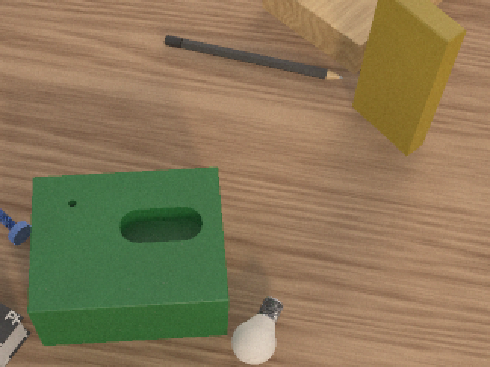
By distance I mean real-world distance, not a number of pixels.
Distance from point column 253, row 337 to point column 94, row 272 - 89 mm
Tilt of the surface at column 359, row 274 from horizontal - 0 deg
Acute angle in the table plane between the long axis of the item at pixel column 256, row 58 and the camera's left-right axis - 15 deg
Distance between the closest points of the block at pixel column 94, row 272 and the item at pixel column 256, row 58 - 111 mm
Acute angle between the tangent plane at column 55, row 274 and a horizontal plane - 0 deg
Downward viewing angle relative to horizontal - 58 deg
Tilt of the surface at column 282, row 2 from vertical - 1 deg
